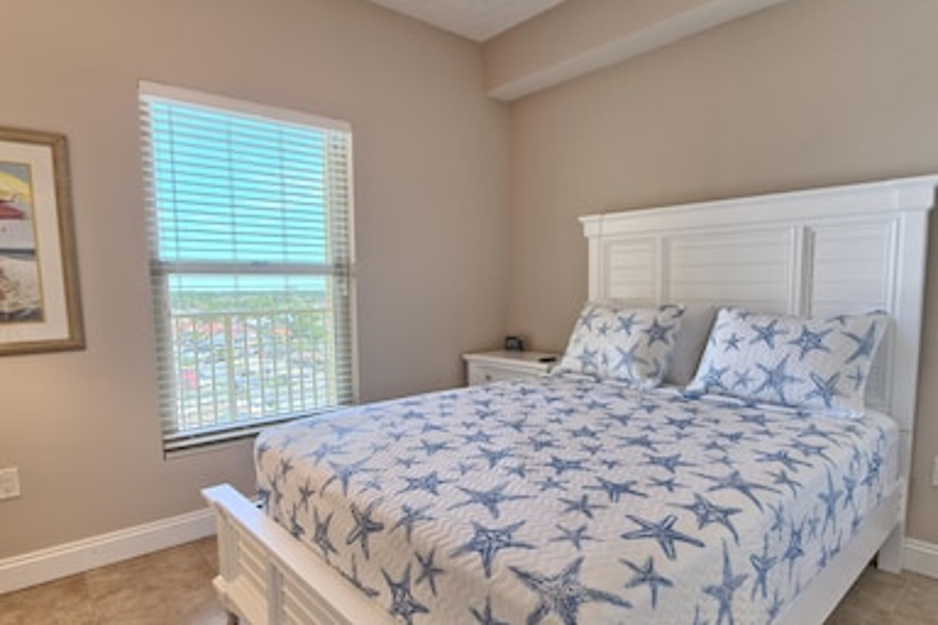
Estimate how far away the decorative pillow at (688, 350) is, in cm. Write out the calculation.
Edge pixels: (702, 303), (680, 387)
Real span: about 41.2 cm
Apparent span = sqrt((702 - 680)^2 + (387 - 303)^2) = 87 px
Focal length: about 570 px
Depth = focal length * real span / apparent span = 570 * 41.2 / 87 = 269.9 cm
